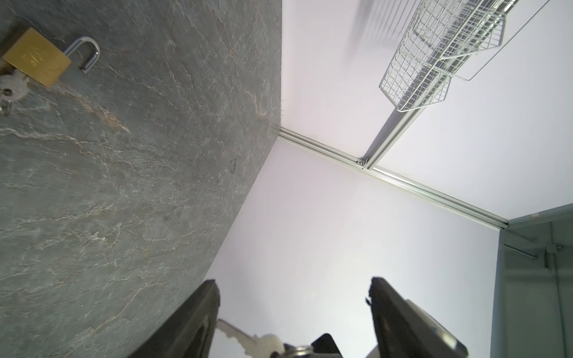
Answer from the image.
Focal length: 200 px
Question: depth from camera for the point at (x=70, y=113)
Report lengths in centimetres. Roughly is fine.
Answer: 16

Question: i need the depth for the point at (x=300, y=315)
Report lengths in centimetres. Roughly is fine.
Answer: 65

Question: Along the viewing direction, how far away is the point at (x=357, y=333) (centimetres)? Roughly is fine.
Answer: 64

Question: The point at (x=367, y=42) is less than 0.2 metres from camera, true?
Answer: no

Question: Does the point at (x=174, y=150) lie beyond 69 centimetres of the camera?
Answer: no

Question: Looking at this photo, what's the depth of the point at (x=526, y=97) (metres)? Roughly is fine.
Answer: 0.42

